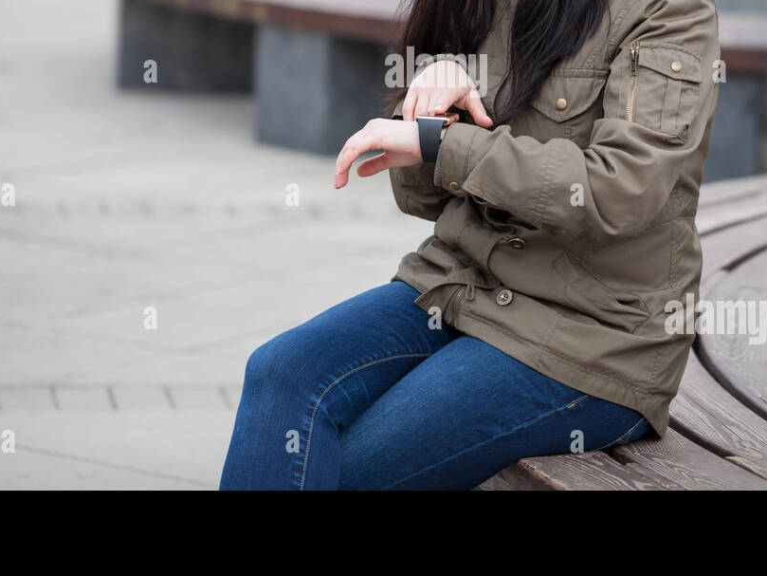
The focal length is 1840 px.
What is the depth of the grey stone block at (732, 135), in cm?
637.1
